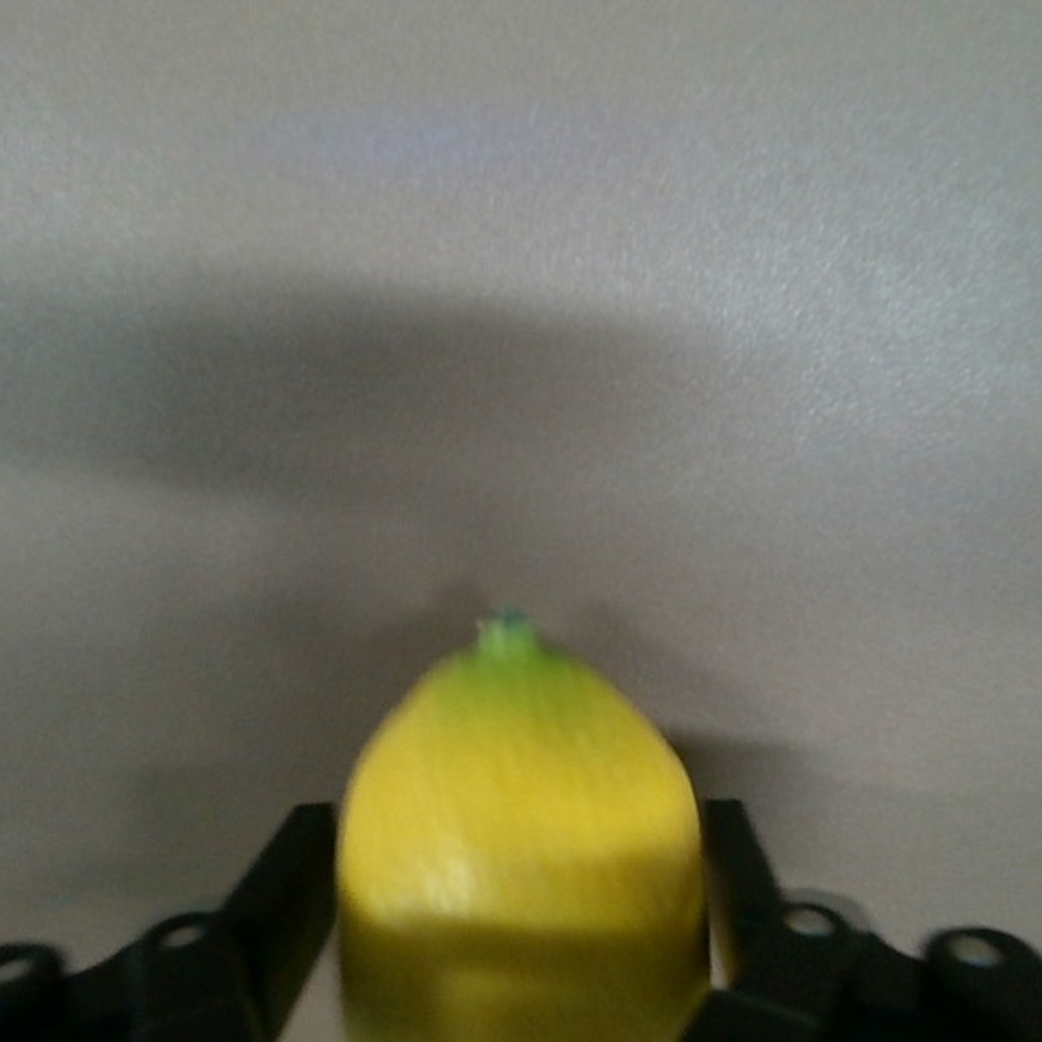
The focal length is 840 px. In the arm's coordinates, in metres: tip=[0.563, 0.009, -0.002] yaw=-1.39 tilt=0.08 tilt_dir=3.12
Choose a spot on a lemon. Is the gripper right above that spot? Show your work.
Lemon: at (519, 867)
Spot straight below the gripper: (520, 830)
Offset right in the image ≈ 0.003 m
Offset up in the image ≈ 0.024 m (measured parallel to the ground, though from here the point appears below the landing spot)
Image right, in the arm's axes = (cos(yaw), sin(yaw)) = (cos(-1.39), sin(-1.39)) = (0.180, -0.984)
Image up, in the arm's axes = (-sin(yaw), cos(yaw)) = (0.984, 0.180)
Move = offset right * image right + offset up * image up = 0.003 * (0.180, -0.984) + 0.024 * (0.984, 0.180) = (0.024, 0.001) m
New position = tip + move = (0.563, 0.009) + (0.024, 0.001) = (0.587, 0.010) m
Length of the move = sqrt(0.024^2 + 0.001^2) = 0.024 m
Lined up (within 0.02 m)? 0.024 >= 0.02, so no
